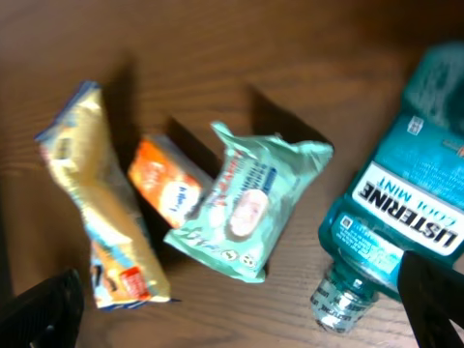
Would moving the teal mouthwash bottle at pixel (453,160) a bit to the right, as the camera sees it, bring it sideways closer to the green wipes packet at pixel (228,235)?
no
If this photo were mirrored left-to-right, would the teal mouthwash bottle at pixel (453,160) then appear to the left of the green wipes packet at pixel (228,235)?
yes
